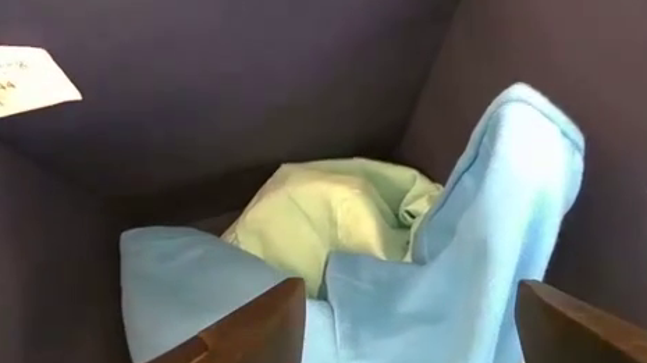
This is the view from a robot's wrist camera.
the green cloth at (349, 206) along-axis offset from fingertips (centimetres): 17.6
sideways alignment to the green cloth at (349, 206) (centimetres; use signs: + is right): -2.7
